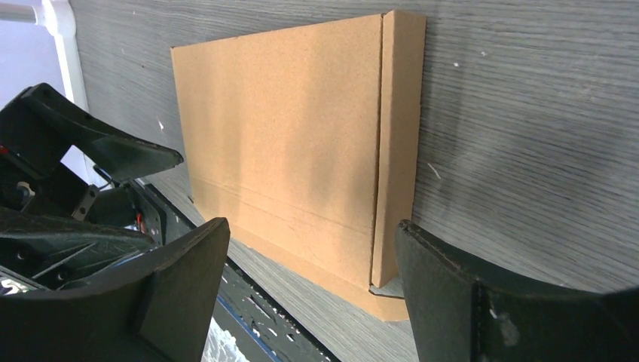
distance, fingertips to the cardboard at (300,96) - 6.9 centimetres
